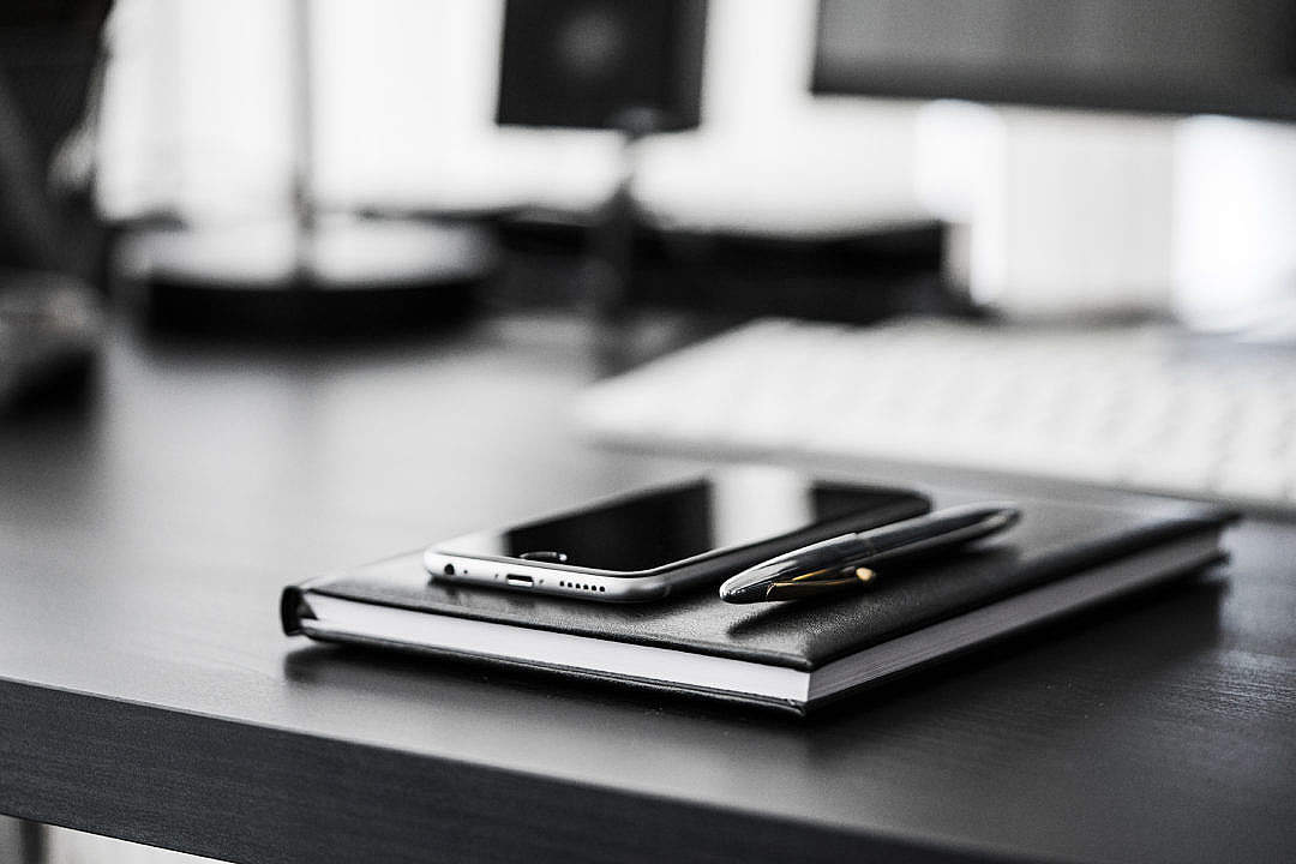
What distance separates the pen located at (x=863, y=555) from the camera? Answer in a sentence. The distance between the lens and the pen located at (x=863, y=555) is 62.7 cm.
what depth is the black notebook located at (x=780, y=633) at
Answer in a sentence. The scene depth at the black notebook located at (x=780, y=633) is 58.9 cm.
For this image, determine the depth of the pen clip located at (x=820, y=583). Answer in a sentence. Measured from the camera, the pen clip located at (x=820, y=583) is 61.2 cm away.
what depth is the white smartphone located at (x=669, y=534) at
Answer in a sentence. The distance from the camera to the white smartphone located at (x=669, y=534) comes out to 66.0 cm.
What distance is the spot at pixel (x=420, y=670) from the camera at? Answer in a sentence. Seen from the camera, the spot at pixel (x=420, y=670) lies at a depth of 61.9 cm.
